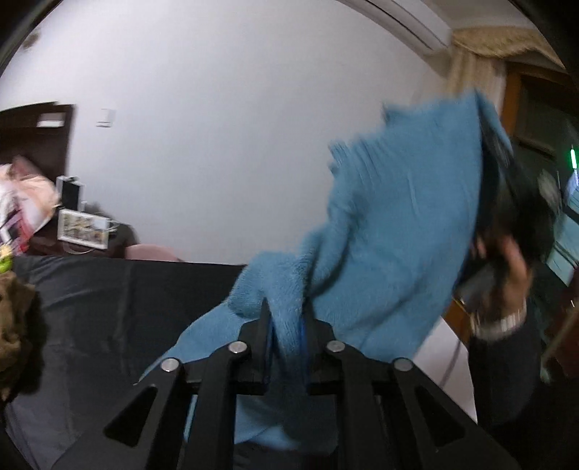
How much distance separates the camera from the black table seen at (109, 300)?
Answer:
roughly 393 mm
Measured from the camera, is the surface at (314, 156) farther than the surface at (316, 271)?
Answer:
yes
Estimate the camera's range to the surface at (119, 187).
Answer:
roughly 860 mm
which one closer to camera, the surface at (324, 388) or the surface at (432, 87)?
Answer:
the surface at (324, 388)
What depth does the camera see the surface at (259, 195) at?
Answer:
roughly 1056 mm
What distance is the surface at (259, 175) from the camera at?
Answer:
roughly 1013 mm
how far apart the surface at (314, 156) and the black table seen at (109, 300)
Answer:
roughly 1014 mm
